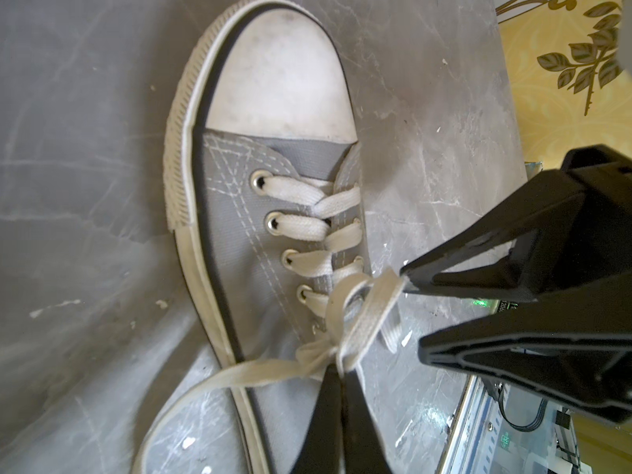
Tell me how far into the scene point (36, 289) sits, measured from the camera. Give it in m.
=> Approx. 0.095 metres
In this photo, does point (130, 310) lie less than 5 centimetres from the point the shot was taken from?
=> No
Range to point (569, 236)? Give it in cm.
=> Approx. 10.5 centimetres
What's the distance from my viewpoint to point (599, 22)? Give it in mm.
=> Approx. 330 millimetres
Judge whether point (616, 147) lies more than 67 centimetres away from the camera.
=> No
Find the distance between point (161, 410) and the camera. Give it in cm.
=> Approx. 11.8 centimetres
